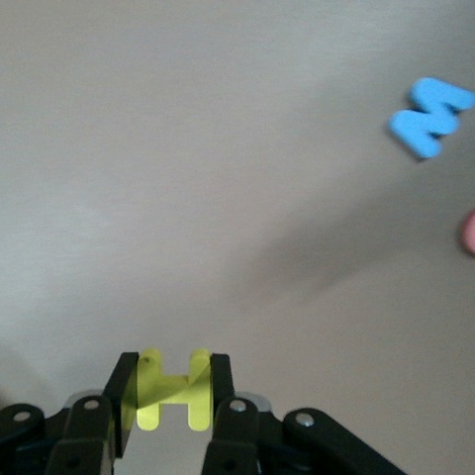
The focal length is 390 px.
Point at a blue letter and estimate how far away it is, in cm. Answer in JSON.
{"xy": [437, 98], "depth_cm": 20.5}
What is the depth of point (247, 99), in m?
0.22
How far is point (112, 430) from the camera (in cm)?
10.9
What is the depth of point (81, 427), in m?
0.10
